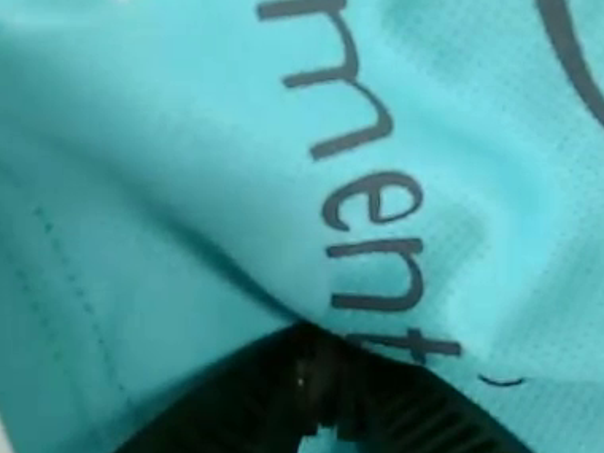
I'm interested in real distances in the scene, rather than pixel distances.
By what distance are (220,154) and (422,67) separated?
3.0 centimetres

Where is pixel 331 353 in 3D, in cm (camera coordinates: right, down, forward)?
(0.5, 2.1, 11.6)

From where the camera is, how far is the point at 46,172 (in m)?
0.107

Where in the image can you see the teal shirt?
[528,143]

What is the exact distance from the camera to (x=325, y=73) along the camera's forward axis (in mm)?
99

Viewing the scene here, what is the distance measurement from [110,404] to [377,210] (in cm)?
5.7

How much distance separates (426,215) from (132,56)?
0.151 feet

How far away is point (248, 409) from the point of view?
10.4 cm

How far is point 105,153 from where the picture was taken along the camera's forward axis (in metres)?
0.102

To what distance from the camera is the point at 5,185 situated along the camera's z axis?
110mm

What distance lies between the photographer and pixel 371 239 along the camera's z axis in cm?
10.6

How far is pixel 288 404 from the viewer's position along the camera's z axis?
10.8 centimetres

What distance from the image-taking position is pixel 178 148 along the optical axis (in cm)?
10.0

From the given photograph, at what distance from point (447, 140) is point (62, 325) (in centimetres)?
6.8

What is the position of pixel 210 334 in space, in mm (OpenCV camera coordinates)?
(-15, 18, 119)
